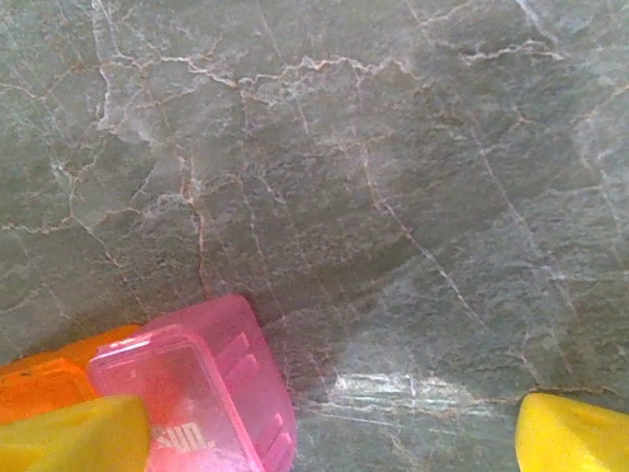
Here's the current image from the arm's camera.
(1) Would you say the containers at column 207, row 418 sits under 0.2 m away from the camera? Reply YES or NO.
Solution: YES
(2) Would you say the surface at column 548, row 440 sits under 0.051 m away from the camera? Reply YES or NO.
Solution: NO
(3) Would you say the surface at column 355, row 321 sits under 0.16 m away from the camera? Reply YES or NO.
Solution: YES
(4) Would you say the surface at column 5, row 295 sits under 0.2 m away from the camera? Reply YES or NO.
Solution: YES
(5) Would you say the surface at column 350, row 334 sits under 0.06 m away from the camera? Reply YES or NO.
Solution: NO
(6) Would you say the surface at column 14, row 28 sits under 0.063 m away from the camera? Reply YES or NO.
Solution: NO
